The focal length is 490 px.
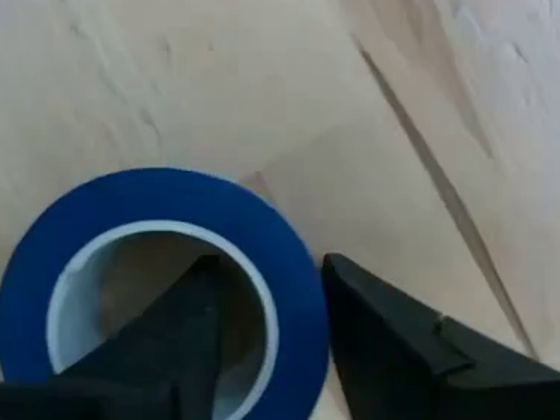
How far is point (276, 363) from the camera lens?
0.089 m

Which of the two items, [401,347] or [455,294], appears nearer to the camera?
[401,347]

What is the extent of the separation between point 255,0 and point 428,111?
0.149 ft

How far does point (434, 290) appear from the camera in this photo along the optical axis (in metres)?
0.114

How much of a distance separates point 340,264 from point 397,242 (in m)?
0.015

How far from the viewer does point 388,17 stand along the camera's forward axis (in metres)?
0.109

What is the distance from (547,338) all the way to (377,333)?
54 millimetres

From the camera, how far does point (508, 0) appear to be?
4.37 inches

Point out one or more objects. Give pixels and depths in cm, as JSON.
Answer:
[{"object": "blue tape roll", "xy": [161, 195], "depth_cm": 8.7}]

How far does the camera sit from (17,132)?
10.6 cm

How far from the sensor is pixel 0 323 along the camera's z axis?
0.086 m

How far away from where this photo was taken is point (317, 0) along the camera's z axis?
0.108 m

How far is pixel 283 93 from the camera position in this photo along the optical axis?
0.109 meters

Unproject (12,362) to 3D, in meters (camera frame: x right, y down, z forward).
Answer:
(-0.049, 0.028, 0.086)

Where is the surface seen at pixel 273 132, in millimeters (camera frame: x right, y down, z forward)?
(-2, -17, 109)

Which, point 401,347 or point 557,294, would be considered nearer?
point 401,347

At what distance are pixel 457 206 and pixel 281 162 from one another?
0.040 m
